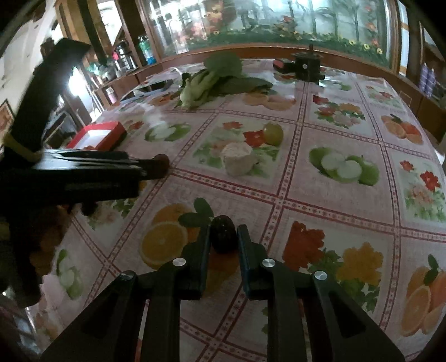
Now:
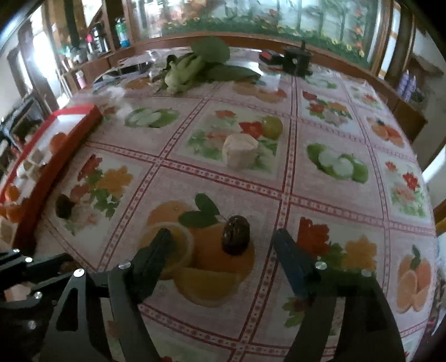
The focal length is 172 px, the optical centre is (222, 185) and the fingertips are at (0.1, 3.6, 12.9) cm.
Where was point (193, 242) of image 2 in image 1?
[187, 239]
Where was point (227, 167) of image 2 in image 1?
[227, 174]
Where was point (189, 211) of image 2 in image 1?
[187, 212]
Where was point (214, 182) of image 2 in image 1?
[212, 188]
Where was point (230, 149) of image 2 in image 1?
[225, 157]
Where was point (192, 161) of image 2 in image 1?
[196, 170]
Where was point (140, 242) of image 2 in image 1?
[145, 237]
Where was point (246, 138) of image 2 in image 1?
[243, 146]
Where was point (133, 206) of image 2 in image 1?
[144, 207]
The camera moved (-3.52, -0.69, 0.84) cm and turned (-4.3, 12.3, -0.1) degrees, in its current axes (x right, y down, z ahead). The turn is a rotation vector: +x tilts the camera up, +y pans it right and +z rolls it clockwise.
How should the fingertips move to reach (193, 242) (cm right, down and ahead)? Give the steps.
In image 1: (187, 239)
Lens distortion: small
Without the rotation = (187, 239) rotated by (4.3, -12.3, 0.1) degrees = (147, 228)
Disparity in x = 147 - 193 = -46 px
Pixels from centre = 147 - 222 = -75 px
Depth = (focal length · move right - pixels from centre · move ahead) / disparity = (172 · (-3.52) - (-75) · 0.84) / (-46) = (-605.44 - (-63)) / (-46) = -542.44 / (-46) = 11.8 cm
Right of the camera ≈ -2.0 cm
Down from the camera ≈ 4.1 cm
From the fingertips = (right, down, depth) - fingertips = (-2.0, 4.1, 11.8) - (0.1, 3.6, 12.9) = (-2.1, 0.5, -1.1) cm
Between the fingers? maybe
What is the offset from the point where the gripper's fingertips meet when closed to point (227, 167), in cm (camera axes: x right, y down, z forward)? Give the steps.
In image 1: (227, 174)
Lens distortion: small
Without the rotation = (227, 174) rotated by (4.3, -12.3, 0.1) degrees = (190, 161)
Disparity in x = 190 - 227 = -37 px
Pixels from centre = 190 - 222 = -32 px
Depth = (focal length · move right - pixels from centre · move ahead) / disparity = (172 · (-3.52) - (-32) · 0.84) / (-37) = (-605.44 - (-26.88)) / (-37) = -578.56 / (-37) = 15.6 cm
Right of the camera = (x - centre x) · depth / focal length = (227 - 222) · 15.6 / 172 = 0.5 cm
Down from the camera = (y - centre y) · depth / focal length = (167 - 185) · 15.6 / 172 = -1.6 cm
From the fingertips = (right, down, depth) - fingertips = (0.5, -1.6, 15.6) - (0.1, 3.6, 12.9) = (0.4, -5.2, 2.7) cm
Between the fingers? no
